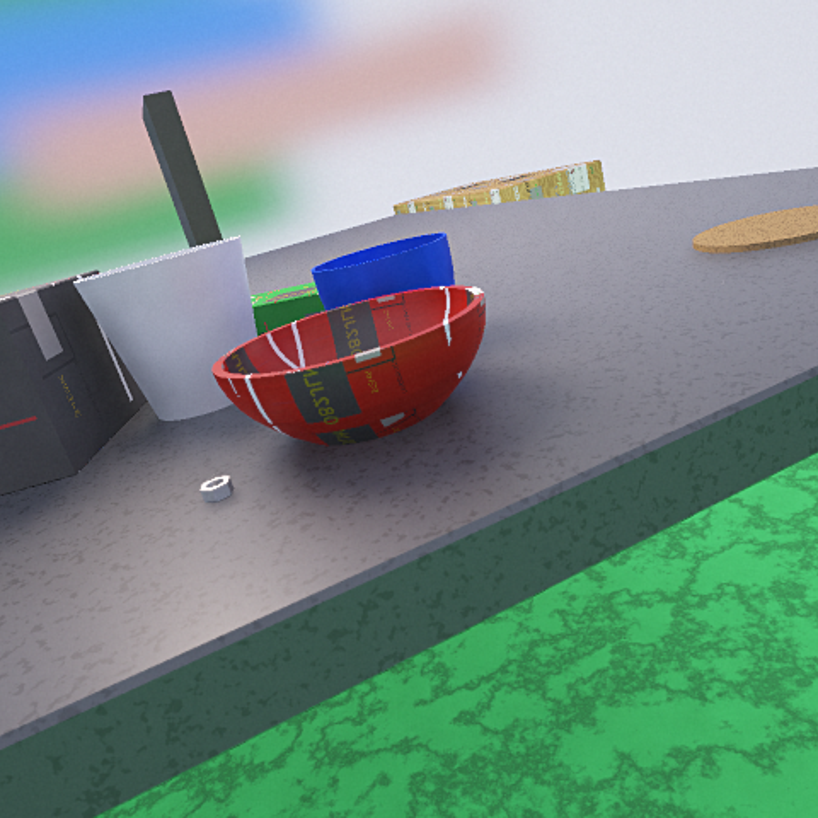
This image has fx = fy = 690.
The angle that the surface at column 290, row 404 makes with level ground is 69°.
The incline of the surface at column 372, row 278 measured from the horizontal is 88°.
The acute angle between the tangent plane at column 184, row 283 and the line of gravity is 9°.
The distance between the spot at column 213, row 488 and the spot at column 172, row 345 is 126 mm.
